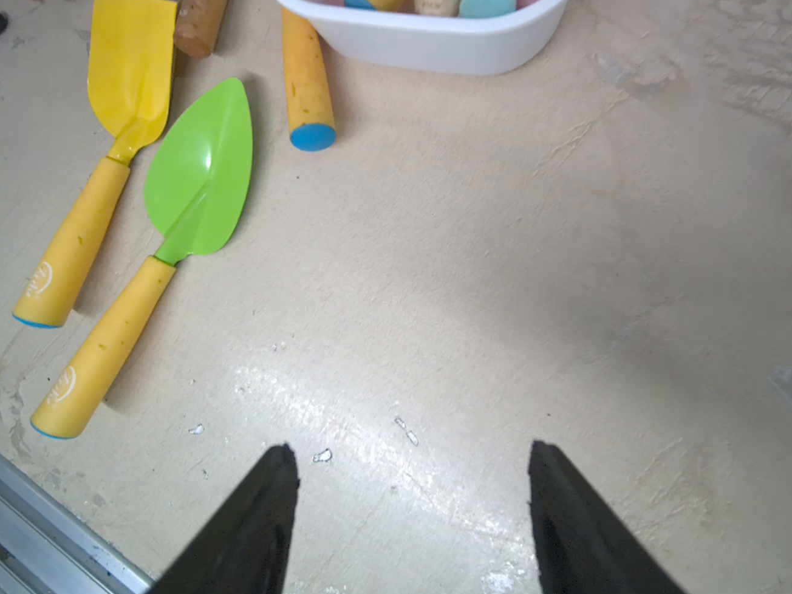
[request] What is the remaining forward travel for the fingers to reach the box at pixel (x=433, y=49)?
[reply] 0.156 m
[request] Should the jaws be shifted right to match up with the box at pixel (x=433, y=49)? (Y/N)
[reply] Y
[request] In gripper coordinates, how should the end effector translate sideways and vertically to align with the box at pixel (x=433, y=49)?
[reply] right by 0.010 m, then up by 0.076 m
